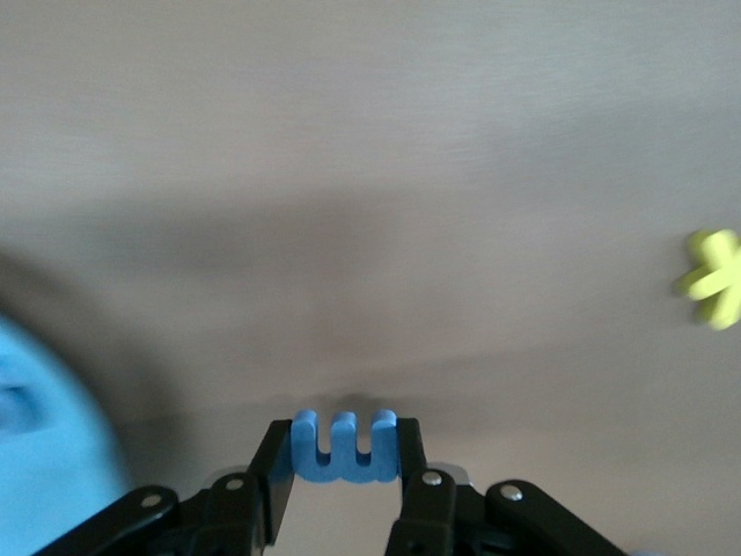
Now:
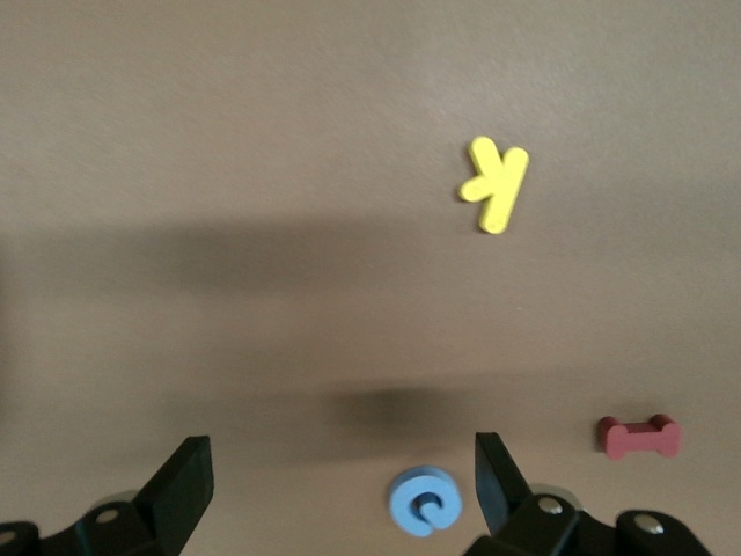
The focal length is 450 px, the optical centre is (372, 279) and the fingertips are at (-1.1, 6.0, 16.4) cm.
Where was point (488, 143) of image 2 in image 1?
[724, 236]
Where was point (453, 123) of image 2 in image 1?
[678, 215]
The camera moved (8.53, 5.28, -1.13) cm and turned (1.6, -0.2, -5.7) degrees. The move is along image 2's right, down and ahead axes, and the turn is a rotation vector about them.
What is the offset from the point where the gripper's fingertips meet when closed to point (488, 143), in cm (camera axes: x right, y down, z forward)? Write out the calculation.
Match in image 1: (724, 236)
Lens distortion: small
Corrected for the turn = (724, 236) rotated by (-1.6, 0.2, 5.7) degrees = (728, 284)
Parallax in x = 728 - 488 = 240 px
Pixels from centre = 728 - 372 = 356 px
Depth = (focal length * move right - pixels from centre * move ahead) / parallax = (450 * 8.53 - 356 * (-1.13)) / 240 = (3838.5 - (-402.28)) / 240 = 4240.78 / 240 = 17.7 cm
Right of the camera = (x - centre x) * depth / focal length = (488 - 372) * 17.7 / 450 = 4.6 cm
Down from the camera = (y - centre y) * depth / focal length = (143 - 279) * 17.7 / 450 = -5.3 cm
From the fingertips = (right, down, depth) - fingertips = (4.6, -5.3, 17.7) - (-1.1, 6.0, 16.4) = (5.7, -11.3, 1.3) cm
Between the fingers? no
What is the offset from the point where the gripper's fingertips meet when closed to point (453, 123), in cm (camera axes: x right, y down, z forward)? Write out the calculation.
Match in image 1: (678, 215)
Lens distortion: small
Corrected for the turn = (678, 215) rotated by (-1.6, 0.2, 5.7) degrees = (684, 258)
Parallax in x = 684 - 453 = 231 px
Pixels from centre = 684 - 372 = 312 px
Depth = (focal length * move right - pixels from centre * move ahead) / parallax = (450 * 8.53 - 312 * (-1.13)) / 231 = (3838.5 - (-352.56)) / 231 = 4191.06 / 231 = 18.1 cm
Right of the camera = (x - centre x) * depth / focal length = (453 - 372) * 18.1 / 450 = 3.3 cm
Down from the camera = (y - centre y) * depth / focal length = (123 - 279) * 18.1 / 450 = -6.3 cm
From the fingertips = (right, down, depth) - fingertips = (3.3, -6.3, 18.1) - (-1.1, 6.0, 16.4) = (4.4, -12.3, 1.7) cm
Between the fingers? no
